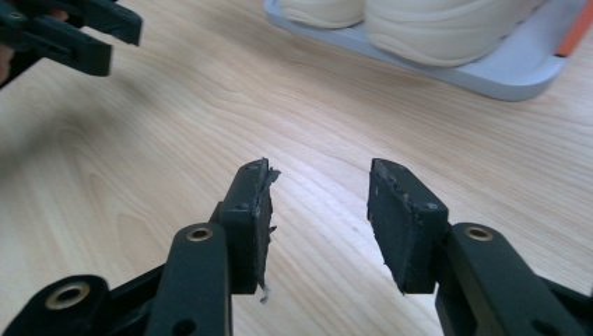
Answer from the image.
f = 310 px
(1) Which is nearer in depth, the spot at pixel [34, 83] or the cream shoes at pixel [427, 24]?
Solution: Pretty sure it's the cream shoes at pixel [427, 24].
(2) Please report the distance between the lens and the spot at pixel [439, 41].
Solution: Maybe 16.6 centimeters.
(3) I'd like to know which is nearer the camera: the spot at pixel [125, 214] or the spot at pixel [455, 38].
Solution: Should be the spot at pixel [455, 38].
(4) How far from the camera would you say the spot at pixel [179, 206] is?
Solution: It's 20.8 centimeters away.
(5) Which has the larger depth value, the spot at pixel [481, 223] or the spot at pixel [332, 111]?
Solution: The spot at pixel [332, 111] lies farther out.
